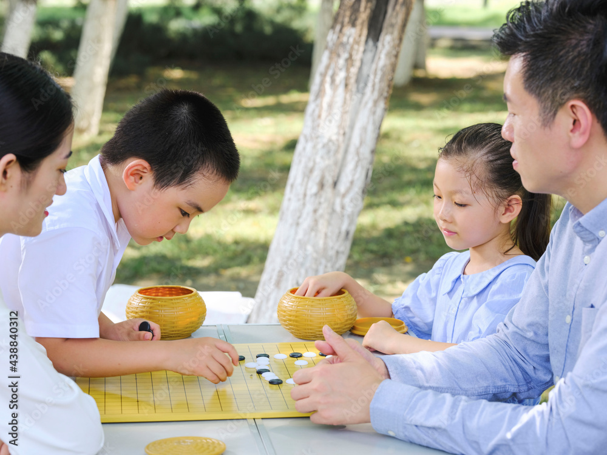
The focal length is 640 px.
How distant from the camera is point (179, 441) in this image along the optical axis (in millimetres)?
1383

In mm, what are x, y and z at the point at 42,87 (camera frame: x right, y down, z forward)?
(-600, -321, 1479)

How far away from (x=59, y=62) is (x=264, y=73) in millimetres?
5470

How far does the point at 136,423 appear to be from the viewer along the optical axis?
4.91ft

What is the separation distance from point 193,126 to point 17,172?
0.67 meters

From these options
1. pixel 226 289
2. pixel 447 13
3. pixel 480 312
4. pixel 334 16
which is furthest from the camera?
pixel 447 13

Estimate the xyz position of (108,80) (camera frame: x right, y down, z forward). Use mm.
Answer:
(-4845, -3655, 15977)

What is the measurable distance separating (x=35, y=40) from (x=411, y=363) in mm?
16740

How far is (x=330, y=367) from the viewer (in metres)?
1.57

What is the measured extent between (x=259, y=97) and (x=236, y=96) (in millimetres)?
516

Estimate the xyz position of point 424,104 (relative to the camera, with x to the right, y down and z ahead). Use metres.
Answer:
(2.60, -2.64, 13.81)

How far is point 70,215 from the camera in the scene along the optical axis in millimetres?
1778

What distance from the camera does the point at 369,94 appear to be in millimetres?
3742

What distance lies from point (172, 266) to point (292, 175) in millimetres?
2723

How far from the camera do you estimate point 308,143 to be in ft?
12.6

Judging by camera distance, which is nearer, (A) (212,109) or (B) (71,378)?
(B) (71,378)

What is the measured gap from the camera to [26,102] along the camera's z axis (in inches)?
56.1

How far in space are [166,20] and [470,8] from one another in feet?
60.4

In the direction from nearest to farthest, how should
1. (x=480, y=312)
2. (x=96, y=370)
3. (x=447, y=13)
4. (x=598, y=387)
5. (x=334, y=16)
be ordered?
(x=598, y=387) < (x=96, y=370) < (x=480, y=312) < (x=334, y=16) < (x=447, y=13)

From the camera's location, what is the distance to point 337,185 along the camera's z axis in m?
3.83

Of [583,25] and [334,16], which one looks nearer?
[583,25]

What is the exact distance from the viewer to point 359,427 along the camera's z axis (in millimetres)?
1518

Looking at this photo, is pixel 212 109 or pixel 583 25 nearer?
pixel 583 25
